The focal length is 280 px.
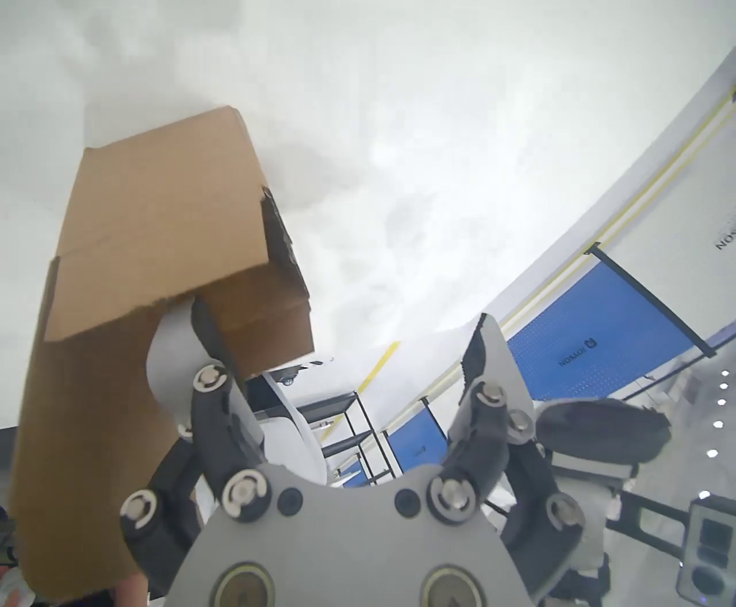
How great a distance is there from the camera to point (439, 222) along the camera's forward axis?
29.6 centimetres

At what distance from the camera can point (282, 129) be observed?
0.532 ft

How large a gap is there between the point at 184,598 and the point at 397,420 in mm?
5175

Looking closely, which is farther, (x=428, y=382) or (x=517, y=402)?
(x=428, y=382)

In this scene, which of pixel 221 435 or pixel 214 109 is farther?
pixel 214 109

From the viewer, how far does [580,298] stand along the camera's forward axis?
8.043 ft

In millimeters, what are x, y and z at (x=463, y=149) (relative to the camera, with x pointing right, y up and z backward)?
(95, 135, -229)

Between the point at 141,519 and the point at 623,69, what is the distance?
435 mm

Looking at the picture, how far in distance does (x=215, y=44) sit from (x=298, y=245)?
141 millimetres

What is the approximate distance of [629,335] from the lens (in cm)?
213.5

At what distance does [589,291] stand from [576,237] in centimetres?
65.2

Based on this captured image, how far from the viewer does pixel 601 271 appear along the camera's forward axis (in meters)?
2.31

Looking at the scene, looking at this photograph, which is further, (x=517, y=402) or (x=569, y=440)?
(x=569, y=440)

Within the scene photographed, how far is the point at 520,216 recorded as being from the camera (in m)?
0.35

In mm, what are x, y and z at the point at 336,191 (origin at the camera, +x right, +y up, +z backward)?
(-12, 91, -214)

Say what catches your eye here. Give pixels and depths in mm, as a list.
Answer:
- carton [154,229]: 93 mm

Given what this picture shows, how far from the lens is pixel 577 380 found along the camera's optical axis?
2472 millimetres

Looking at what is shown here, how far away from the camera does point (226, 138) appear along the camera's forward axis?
0.404ft
